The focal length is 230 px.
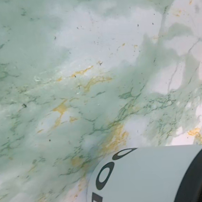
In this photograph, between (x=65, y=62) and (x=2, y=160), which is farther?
(x=65, y=62)

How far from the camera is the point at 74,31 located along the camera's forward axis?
185 millimetres

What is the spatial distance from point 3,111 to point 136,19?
0.12 meters

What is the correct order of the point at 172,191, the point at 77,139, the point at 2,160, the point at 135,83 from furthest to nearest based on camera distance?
the point at 135,83, the point at 77,139, the point at 2,160, the point at 172,191

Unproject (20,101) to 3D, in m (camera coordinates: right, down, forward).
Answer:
(-0.046, 0.001, 0.166)

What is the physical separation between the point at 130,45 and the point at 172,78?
54 mm

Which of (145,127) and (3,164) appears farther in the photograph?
(145,127)

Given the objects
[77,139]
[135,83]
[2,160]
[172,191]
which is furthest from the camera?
[135,83]

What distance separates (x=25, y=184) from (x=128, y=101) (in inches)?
3.75

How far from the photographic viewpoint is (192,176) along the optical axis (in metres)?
0.09

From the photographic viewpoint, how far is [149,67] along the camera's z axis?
21.6 cm

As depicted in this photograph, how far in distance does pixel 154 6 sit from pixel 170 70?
56mm

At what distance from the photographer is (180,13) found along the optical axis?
0.785ft

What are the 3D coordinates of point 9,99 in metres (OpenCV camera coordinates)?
(-0.052, 0.000, 0.163)

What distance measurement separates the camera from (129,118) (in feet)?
0.66

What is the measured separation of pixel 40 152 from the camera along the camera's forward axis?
0.17 m

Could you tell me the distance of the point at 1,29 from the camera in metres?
0.16

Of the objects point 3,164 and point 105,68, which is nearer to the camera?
point 3,164

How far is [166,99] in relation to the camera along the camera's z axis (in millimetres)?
223

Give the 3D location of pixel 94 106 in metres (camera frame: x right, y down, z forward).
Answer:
(-0.002, 0.004, 0.188)

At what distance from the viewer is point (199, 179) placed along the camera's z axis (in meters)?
0.09

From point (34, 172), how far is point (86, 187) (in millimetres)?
38

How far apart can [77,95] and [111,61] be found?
0.127 ft
